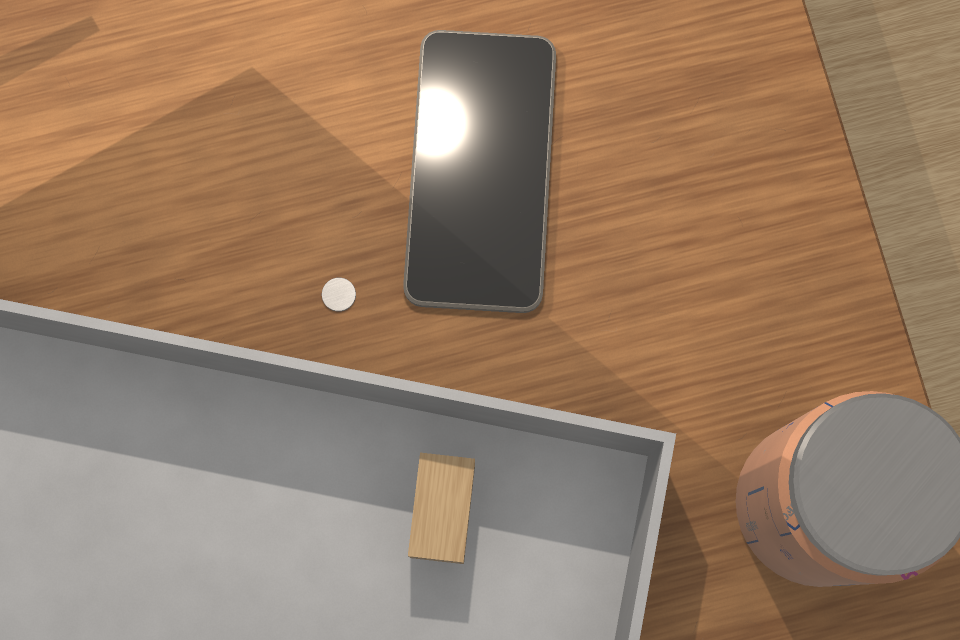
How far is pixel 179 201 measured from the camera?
0.850 meters

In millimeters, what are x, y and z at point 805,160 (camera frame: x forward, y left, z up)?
(854, -178, 87)

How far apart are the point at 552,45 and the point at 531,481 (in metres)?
0.238

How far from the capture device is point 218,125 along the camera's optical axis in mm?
857

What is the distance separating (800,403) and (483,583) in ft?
0.632

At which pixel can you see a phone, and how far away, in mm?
(480, 172), 844 mm

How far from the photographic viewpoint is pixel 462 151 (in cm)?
84.6

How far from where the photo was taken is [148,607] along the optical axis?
31.80 inches

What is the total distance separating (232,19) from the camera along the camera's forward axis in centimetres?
86.8

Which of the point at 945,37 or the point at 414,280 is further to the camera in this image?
the point at 945,37

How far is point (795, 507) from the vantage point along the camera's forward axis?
27.01 inches

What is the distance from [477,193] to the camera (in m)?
0.842

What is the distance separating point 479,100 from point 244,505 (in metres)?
0.251

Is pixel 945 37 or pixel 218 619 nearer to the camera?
pixel 218 619

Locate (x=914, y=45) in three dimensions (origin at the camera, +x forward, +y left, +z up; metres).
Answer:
(1.704, -0.473, 0.299)

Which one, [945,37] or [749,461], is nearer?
[749,461]

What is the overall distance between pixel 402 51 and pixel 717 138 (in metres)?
0.180

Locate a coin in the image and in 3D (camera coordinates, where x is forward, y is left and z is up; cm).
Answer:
(338,294), at (83.9, 7.6, 1.4)

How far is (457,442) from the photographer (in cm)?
82.3
